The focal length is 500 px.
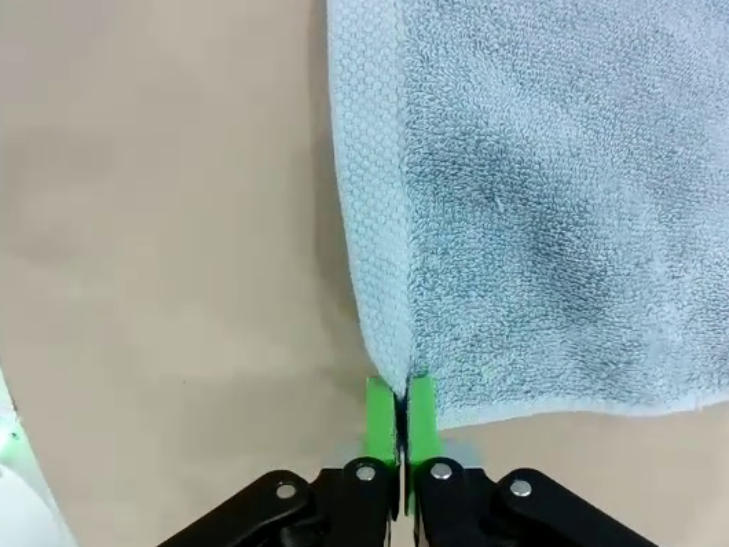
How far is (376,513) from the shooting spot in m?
0.091

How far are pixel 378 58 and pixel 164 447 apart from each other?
0.155 m

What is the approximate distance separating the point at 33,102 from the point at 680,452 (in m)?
0.283

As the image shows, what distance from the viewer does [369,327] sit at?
0.137 meters

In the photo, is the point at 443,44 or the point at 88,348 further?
the point at 88,348

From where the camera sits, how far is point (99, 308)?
0.151 metres

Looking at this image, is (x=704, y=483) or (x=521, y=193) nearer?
(x=521, y=193)

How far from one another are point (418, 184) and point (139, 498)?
0.172m

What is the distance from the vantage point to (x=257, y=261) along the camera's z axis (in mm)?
146

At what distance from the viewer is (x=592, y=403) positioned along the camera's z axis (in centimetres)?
16.1

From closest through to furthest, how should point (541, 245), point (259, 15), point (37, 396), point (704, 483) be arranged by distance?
1. point (259, 15)
2. point (541, 245)
3. point (37, 396)
4. point (704, 483)

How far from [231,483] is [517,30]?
0.606 feet

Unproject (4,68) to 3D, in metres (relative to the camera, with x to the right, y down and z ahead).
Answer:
(-0.116, -0.067, 0.120)

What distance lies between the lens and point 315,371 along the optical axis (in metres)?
0.160

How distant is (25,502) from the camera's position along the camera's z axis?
1.109ft

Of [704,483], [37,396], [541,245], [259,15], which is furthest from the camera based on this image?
[704,483]

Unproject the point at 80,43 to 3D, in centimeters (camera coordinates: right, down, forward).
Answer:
(-8.4, -6.8, 12.0)

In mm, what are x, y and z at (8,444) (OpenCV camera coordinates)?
(-308, 144, 333)

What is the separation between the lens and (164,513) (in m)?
0.187

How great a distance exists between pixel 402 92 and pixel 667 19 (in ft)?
0.285

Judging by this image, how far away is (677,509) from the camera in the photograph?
19.5 centimetres

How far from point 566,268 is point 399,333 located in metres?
0.055

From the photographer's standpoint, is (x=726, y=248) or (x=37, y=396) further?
(x=37, y=396)
